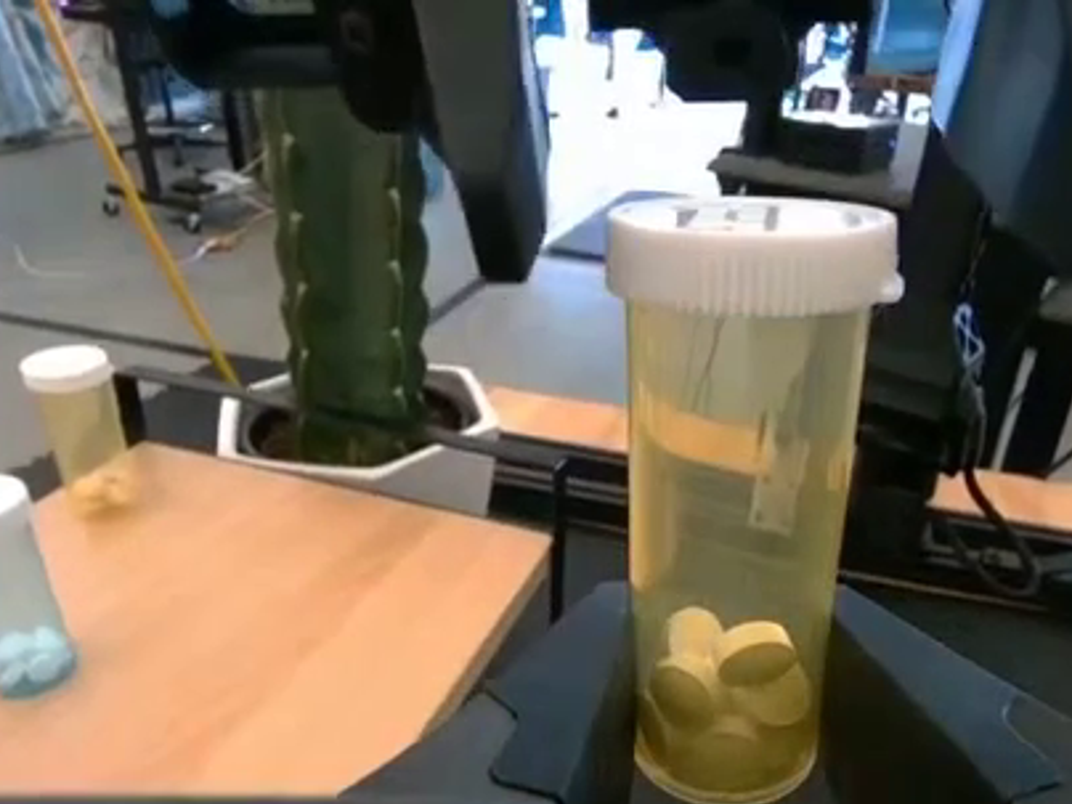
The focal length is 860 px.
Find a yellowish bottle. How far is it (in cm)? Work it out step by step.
Location: (65, 372)
Edges: (59, 349), (118, 511)
Size in the image = √((118 - 59)² + (511 - 349)²) = 172 px
Actual size ≈ 6.3 cm
Distance from the camera = focal length × actual size / size in the image = 860 × 6.3 / 172 = 31.5 cm
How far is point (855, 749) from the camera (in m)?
0.088
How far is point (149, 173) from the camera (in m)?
3.891
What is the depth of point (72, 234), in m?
3.665
